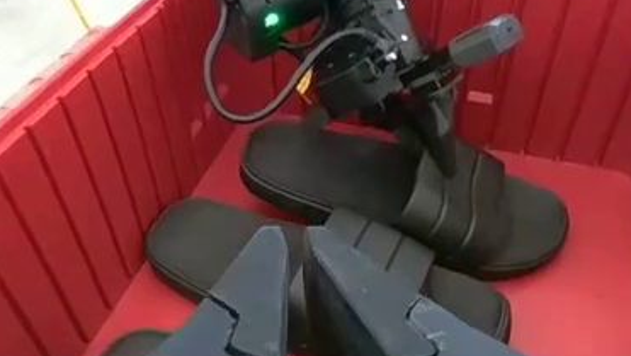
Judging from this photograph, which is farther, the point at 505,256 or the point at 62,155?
the point at 505,256

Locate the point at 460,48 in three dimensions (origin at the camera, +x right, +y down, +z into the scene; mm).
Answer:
(95, -86, 378)

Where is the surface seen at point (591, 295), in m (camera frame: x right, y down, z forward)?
(0.204, 0.087, 0.447)

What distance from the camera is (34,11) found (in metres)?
2.73

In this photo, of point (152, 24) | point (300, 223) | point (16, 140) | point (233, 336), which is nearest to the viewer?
point (233, 336)

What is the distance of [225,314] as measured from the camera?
69 millimetres

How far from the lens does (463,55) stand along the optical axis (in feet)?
1.24

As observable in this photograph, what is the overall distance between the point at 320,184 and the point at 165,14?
7.40 inches

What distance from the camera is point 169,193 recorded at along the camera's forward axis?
466 millimetres

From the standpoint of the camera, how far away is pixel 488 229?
0.44 meters

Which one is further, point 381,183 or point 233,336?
point 381,183

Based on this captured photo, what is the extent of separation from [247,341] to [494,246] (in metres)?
0.40

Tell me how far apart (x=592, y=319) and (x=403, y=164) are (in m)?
0.18

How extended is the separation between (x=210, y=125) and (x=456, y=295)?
0.859ft

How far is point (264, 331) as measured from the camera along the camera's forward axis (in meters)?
0.07

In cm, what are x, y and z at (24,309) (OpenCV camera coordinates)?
(-18.1, 8.2, 32.6)

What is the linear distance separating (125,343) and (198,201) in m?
0.14

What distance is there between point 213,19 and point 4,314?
0.984 feet

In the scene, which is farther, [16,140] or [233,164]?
[233,164]

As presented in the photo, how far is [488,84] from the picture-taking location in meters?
0.52

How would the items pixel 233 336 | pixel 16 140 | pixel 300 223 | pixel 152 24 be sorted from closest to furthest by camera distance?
pixel 233 336 → pixel 16 140 → pixel 152 24 → pixel 300 223

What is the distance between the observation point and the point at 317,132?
0.52 meters

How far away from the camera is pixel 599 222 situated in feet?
1.63
